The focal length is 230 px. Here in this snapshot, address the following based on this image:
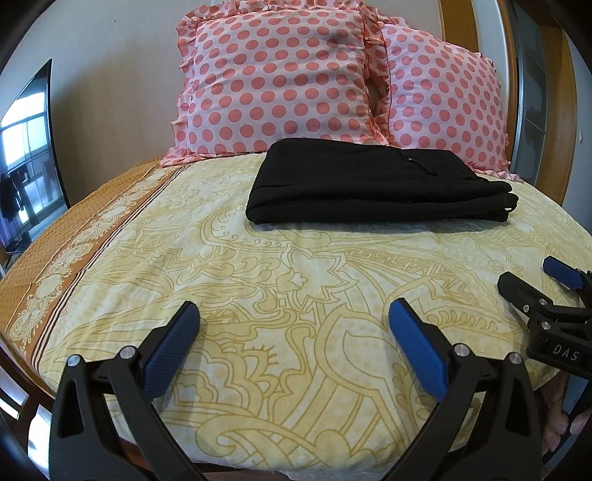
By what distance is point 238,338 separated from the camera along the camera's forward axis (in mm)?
105

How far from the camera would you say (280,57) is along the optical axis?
0.367 meters

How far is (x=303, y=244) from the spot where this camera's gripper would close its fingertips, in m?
0.053

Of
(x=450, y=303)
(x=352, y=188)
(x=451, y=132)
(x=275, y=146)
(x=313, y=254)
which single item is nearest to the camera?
(x=450, y=303)

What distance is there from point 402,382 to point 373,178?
0.210 meters

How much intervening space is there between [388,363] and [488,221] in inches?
9.34

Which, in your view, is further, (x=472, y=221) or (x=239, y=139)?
(x=239, y=139)

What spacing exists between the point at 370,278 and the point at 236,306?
84mm

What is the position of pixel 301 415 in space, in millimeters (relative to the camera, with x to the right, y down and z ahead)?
(3, 70, 72)

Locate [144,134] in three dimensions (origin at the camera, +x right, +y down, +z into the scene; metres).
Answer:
(-0.463, -0.331, 0.526)

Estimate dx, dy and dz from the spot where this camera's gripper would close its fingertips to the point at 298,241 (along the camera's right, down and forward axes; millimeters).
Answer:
(3, -36, 46)

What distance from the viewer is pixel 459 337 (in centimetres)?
9.3

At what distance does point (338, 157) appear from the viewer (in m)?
0.296

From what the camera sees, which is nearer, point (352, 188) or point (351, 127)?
point (352, 188)

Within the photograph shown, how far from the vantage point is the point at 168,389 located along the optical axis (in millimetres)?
77

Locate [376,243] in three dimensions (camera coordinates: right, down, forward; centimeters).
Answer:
(6.4, 0.1, 17.1)

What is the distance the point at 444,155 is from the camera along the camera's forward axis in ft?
1.020

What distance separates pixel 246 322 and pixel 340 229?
4.44 inches

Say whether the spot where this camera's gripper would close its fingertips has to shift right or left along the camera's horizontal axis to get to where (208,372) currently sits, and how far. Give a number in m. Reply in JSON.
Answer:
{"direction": "left", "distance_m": 0.040}

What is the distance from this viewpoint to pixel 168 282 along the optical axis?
0.137 metres

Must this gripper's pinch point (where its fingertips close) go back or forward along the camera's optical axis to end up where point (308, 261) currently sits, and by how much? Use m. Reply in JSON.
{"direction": "forward", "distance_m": 0.026}

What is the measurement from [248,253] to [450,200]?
0.650 ft

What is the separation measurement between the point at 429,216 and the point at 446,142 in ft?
1.228

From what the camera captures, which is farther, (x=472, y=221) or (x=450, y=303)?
(x=472, y=221)

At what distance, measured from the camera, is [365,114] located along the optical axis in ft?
1.409

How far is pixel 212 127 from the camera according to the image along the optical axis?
0.413 m

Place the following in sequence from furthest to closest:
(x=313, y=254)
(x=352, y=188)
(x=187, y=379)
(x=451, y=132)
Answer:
(x=451, y=132) → (x=352, y=188) → (x=313, y=254) → (x=187, y=379)
